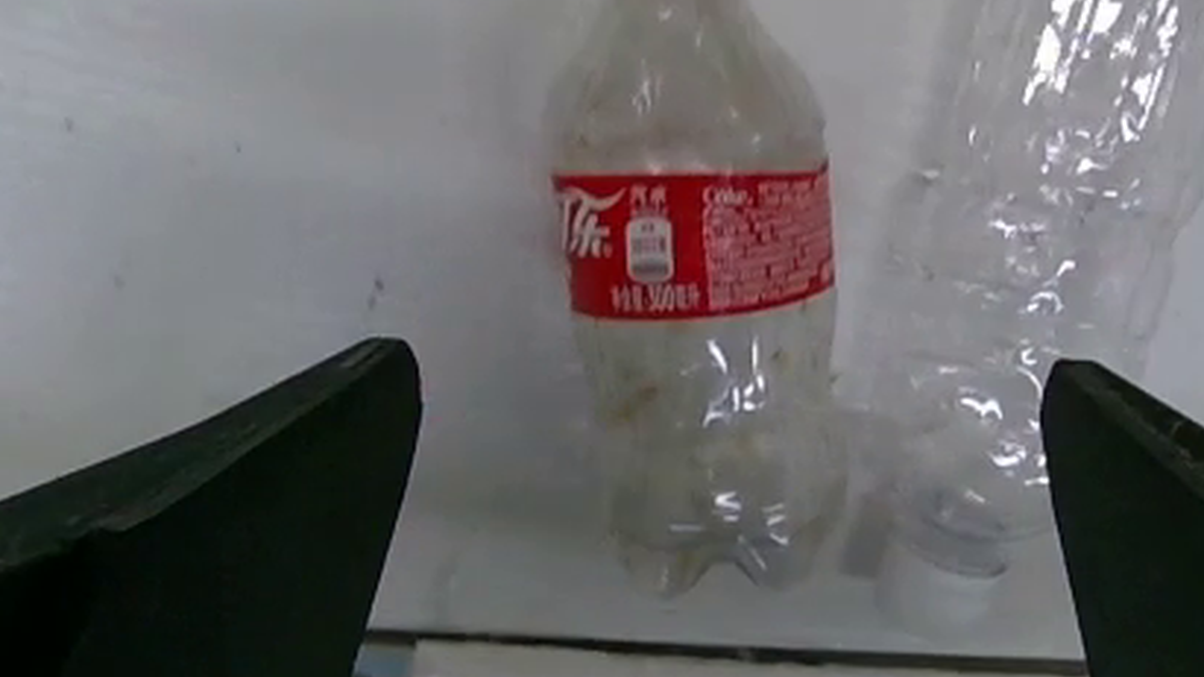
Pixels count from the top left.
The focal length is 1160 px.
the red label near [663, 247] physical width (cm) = 2.9
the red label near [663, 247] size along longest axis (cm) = 5.6
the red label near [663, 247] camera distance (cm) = 23.2
